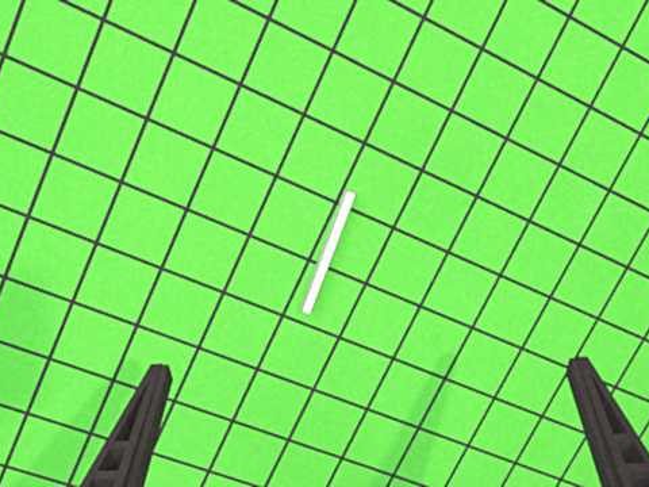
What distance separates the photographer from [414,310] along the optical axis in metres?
0.199

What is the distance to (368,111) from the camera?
7.16 inches

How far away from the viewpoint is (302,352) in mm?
199

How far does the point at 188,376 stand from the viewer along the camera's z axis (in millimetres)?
197

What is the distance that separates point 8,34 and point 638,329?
0.197m

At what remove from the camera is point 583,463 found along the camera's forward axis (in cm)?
22.0

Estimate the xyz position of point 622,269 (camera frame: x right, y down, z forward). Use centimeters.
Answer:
(9.2, 0.8, 20.2)

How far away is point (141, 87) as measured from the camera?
0.174 m

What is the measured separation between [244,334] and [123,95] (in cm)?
7.3

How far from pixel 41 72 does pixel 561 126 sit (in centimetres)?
13.9

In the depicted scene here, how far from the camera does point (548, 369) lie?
0.686 ft

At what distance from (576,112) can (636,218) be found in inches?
1.51

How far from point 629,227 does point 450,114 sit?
6.7cm

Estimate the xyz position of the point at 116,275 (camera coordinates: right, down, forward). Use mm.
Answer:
(-57, 9, 187)

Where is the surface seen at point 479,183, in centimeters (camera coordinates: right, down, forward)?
(4.4, -1.7, 19.0)

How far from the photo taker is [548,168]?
0.191 m

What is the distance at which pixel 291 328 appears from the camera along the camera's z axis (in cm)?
19.6
